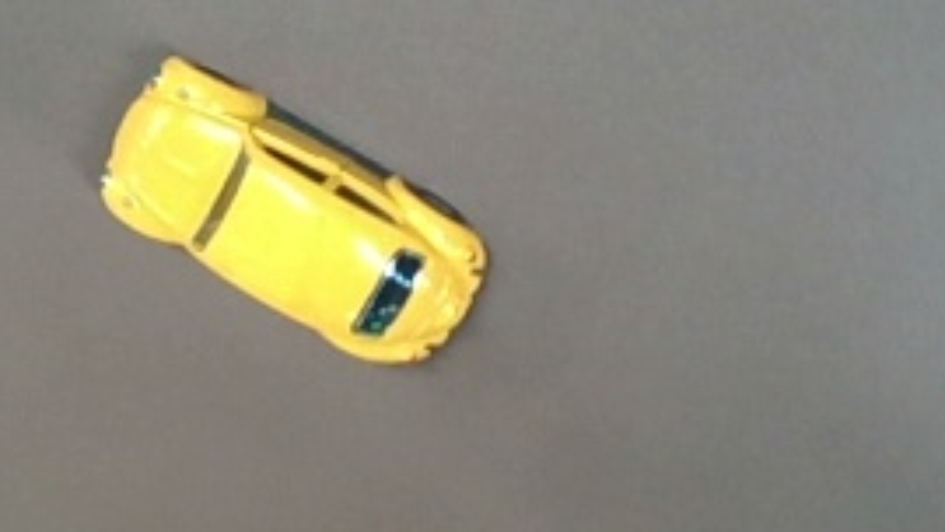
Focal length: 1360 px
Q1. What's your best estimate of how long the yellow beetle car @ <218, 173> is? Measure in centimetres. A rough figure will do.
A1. ~11 centimetres

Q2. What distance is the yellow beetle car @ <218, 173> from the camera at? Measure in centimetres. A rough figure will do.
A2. ~36 centimetres

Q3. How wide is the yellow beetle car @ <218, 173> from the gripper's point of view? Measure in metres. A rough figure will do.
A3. ~0.05 metres

